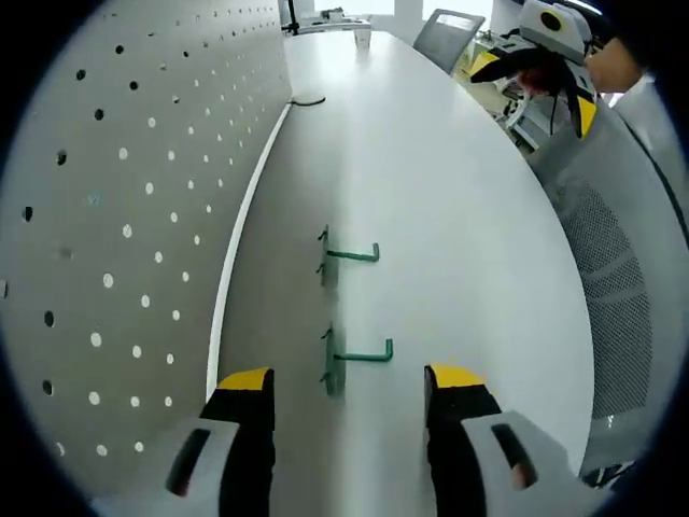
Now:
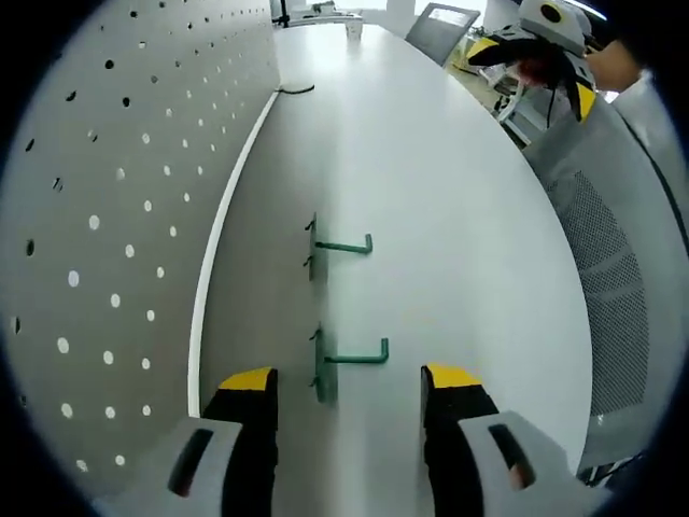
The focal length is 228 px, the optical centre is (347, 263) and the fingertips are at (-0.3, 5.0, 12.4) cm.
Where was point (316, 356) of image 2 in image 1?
[327, 353]
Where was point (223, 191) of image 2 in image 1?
[240, 203]
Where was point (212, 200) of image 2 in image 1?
[231, 212]
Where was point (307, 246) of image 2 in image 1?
[319, 254]
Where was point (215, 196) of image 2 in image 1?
[234, 208]
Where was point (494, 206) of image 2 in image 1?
[497, 214]
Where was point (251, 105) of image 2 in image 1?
[265, 118]
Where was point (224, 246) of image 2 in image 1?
[242, 254]
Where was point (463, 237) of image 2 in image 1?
[466, 244]
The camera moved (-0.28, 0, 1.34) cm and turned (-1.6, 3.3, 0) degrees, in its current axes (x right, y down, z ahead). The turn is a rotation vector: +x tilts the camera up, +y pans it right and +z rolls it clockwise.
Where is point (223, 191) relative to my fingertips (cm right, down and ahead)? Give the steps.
Match in image 1: (240, 203)
Lens distortion: too large to triangulate
Depth ≈ 16.5 cm
Right of the camera ≈ -10.4 cm
Down from the camera ≈ -6.1 cm
From the fingertips = (right, down, depth) - fingertips = (-10.4, -6.1, 16.5) - (-0.3, 5.0, 12.4) = (-10.1, -11.1, 4.1) cm
Between the fingers? no
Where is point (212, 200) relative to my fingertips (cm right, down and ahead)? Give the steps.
Match in image 1: (231, 212)
Lens distortion: too large to triangulate
Depth ≈ 14.9 cm
Right of the camera ≈ -10.4 cm
Down from the camera ≈ -4.8 cm
From the fingertips = (right, down, depth) - fingertips = (-10.4, -4.8, 14.9) - (-0.3, 5.0, 12.4) = (-10.1, -9.8, 2.5) cm
Between the fingers? no
